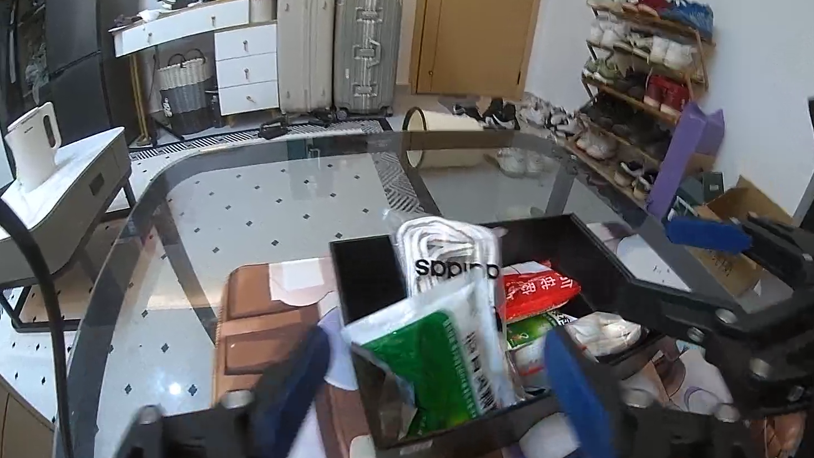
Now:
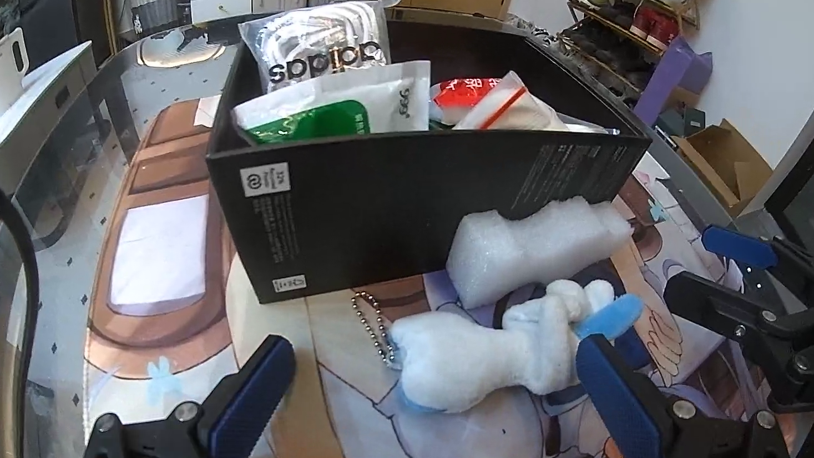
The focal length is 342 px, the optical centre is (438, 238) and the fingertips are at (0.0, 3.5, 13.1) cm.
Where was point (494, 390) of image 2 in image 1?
out of view
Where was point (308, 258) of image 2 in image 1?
out of view
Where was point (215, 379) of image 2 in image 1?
out of view
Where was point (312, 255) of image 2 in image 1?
[427, 457]
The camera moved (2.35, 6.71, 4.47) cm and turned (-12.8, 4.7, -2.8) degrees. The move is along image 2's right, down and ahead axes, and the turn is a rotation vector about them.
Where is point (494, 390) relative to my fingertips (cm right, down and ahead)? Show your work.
Same point in image 1: out of view, so can't triangulate
Estimated depth ≈ 12.3 cm
Right of the camera ≈ 2.2 cm
Down from the camera ≈ 5.9 cm
From the fingertips = (right, down, depth) - fingertips = (2.2, 5.9, 12.3) - (0.0, 3.5, 13.1) = (2.2, 2.4, -0.8) cm
Between the fingers? no
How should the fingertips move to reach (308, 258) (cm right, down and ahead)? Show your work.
Same point in image 1: out of view, so can't triangulate
Estimated depth ≈ 11.2 cm
Right of the camera ≈ -4.5 cm
Down from the camera ≈ 0.7 cm
From the fingertips = (right, down, depth) - fingertips = (-4.5, 0.7, 11.2) - (0.0, 3.5, 13.1) = (-4.5, -2.8, -1.9) cm
Between the fingers? no
